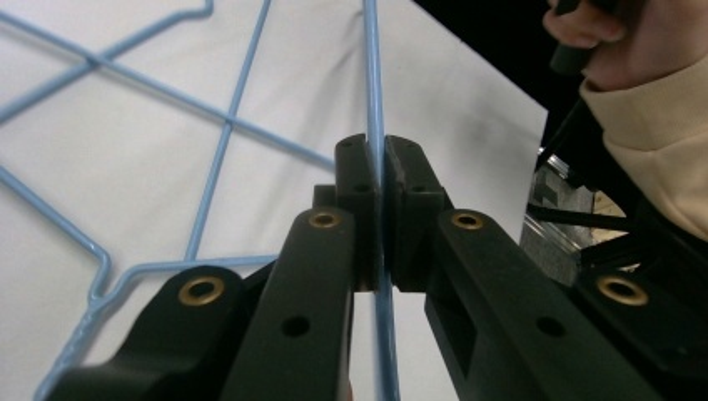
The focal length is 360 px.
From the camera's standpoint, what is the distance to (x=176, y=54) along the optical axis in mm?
223

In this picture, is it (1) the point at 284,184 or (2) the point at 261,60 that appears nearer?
(1) the point at 284,184

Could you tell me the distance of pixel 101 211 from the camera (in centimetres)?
16.7

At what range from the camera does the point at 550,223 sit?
54.23 inches

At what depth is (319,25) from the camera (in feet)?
0.972

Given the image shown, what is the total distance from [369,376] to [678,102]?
25.9cm

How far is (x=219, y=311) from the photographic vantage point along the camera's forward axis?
0.187ft

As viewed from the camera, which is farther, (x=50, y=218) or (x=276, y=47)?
(x=276, y=47)

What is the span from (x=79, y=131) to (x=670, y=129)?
0.358 m

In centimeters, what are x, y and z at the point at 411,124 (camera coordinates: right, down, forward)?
(4.8, -6.1, 29.1)

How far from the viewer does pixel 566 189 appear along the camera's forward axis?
59.82 inches

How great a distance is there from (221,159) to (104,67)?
0.266 feet

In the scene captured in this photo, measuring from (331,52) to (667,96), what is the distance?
23.3 centimetres

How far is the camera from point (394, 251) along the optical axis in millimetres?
92

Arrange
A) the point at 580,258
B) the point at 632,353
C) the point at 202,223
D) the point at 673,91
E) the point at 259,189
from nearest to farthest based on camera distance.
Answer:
the point at 632,353 → the point at 202,223 → the point at 259,189 → the point at 673,91 → the point at 580,258

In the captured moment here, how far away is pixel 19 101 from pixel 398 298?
0.723 ft

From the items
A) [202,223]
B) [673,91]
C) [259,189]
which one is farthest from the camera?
[673,91]

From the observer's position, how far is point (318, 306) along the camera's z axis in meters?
0.056

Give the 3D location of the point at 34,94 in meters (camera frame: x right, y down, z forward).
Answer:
(-0.156, -0.052, 0.176)

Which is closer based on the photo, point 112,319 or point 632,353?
point 632,353

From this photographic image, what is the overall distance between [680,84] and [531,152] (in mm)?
129

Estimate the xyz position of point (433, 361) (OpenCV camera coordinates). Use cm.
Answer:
(4.7, 9.5, 21.1)

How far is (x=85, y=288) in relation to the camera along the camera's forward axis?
0.152 m
